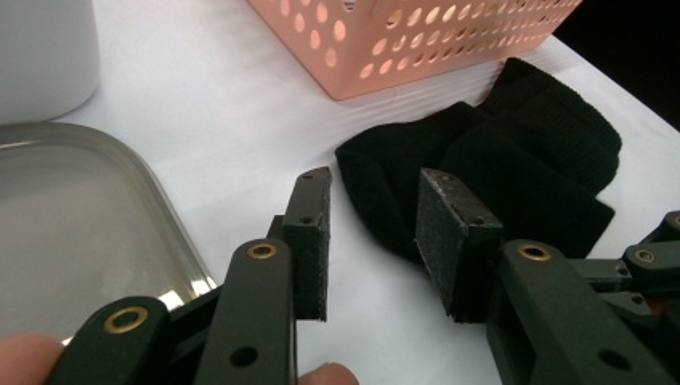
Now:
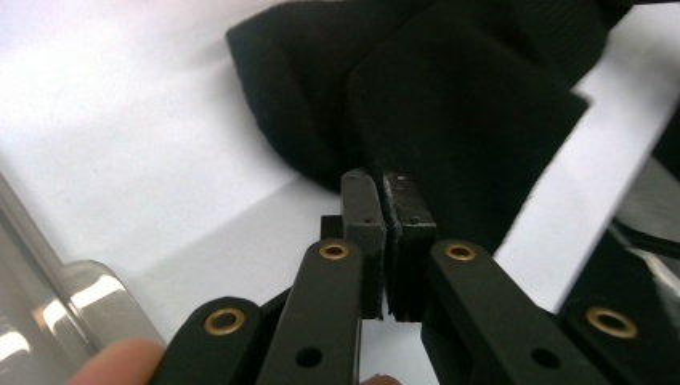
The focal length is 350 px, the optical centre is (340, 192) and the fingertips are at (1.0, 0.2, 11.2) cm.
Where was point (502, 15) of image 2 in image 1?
[534, 138]
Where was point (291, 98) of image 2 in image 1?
[384, 197]
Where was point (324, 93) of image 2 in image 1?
[407, 192]
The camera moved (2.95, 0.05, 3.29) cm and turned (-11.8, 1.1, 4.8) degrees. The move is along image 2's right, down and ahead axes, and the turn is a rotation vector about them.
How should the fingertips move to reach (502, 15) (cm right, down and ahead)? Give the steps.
In image 1: (534, 138)
Lens distortion: small
Corrected for the turn = (534, 138) rotated by (11.8, -1.1, -4.8) degrees = (528, 45)
Parallax in y = 45 - 15 = 30 px
Pixels from centre = 45 - 192 = -147 px
Depth = (focal length · move down - pixels from centre · move ahead) / parallax = (350 · 0.05 - (-147) · 3.29) / 30 = (17.5 - (-483.63)) / 30 = 501.13 / 30 = 16.7 cm
Right of the camera ≈ 7.9 cm
Down from the camera ≈ -8.6 cm
From the fingertips = (right, down, depth) - fingertips = (7.9, -8.6, 16.7) - (1.0, 0.2, 11.2) = (6.9, -8.8, 5.5) cm
Between the fingers? no
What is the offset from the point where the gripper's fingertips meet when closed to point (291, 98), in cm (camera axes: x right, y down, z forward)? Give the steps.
In image 1: (384, 197)
Lens distortion: small
Corrected for the turn = (384, 197) rotated by (11.8, -1.1, -4.8) degrees = (375, 121)
Parallax in x = 375 - 291 = 84 px
Pixels from centre = 375 - 340 = 35 px
Depth = (focal length · move right - pixels from centre · move ahead) / parallax = (350 · 2.95 - 35 · 3.29) / 84 = (1032.5 - 115.15) / 84 = 917.35 / 84 = 10.9 cm
Right of the camera = (x - centre x) · depth / focal length = (291 - 340) · 10.9 / 350 = -1.5 cm
Down from the camera = (y - centre y) · depth / focal length = (98 - 192) · 10.9 / 350 = -2.9 cm
From the fingertips = (right, down, depth) - fingertips = (-1.5, -2.9, 10.9) - (1.0, 0.2, 11.2) = (-2.5, -3.1, -0.3) cm
Between the fingers? no
